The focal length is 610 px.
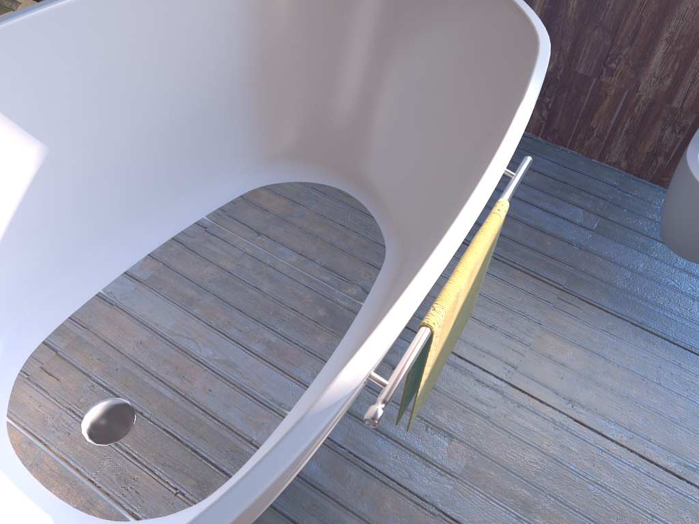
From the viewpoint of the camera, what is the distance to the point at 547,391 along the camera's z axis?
1.56 m

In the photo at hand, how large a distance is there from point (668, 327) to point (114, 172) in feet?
5.35

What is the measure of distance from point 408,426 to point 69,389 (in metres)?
0.84

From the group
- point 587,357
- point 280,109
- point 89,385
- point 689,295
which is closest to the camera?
point 89,385

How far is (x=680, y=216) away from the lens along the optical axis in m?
1.70

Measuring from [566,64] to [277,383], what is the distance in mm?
1466

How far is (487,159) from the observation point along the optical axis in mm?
1290

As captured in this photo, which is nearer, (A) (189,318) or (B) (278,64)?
(A) (189,318)

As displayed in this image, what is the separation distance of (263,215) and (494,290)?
75 cm

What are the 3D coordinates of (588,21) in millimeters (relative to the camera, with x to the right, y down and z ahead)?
(772, -778, 1958)

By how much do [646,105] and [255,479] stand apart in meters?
1.88

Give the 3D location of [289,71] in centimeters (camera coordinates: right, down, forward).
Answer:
(-19, -62, 197)

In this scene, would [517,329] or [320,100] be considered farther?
[320,100]

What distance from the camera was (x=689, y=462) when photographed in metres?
1.45

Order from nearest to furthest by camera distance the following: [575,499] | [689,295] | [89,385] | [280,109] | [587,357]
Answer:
[575,499]
[89,385]
[587,357]
[689,295]
[280,109]

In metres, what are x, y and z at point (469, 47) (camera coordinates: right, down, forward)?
(0.34, -0.61, 1.73)

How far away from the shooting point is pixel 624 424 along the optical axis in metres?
1.51

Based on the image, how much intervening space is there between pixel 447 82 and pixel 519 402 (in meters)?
0.94

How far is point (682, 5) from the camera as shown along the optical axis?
178 cm

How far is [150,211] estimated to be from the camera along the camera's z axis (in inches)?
71.6

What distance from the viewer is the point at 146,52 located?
166 cm

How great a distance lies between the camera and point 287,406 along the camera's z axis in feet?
4.87

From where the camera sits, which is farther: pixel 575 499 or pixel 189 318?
pixel 189 318
